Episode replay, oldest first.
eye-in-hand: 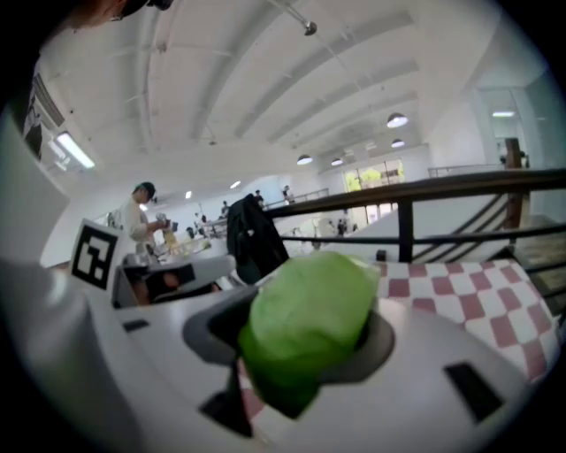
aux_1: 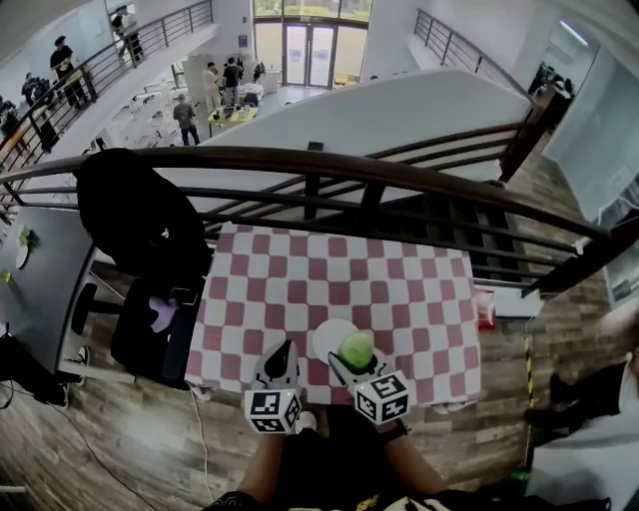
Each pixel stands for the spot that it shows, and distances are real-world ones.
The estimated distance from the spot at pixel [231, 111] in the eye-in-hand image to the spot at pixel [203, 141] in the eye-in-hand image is 114 centimetres.
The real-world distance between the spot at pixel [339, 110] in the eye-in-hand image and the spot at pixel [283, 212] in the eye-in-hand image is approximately 426 centimetres.
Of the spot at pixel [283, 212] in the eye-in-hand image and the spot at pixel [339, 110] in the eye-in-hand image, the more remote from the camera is the spot at pixel [339, 110] in the eye-in-hand image.
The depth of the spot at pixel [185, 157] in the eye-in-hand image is 293 centimetres.
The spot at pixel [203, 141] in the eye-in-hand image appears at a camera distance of 295 centimetres.
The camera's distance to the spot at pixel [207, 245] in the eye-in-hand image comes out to 150 centimetres.
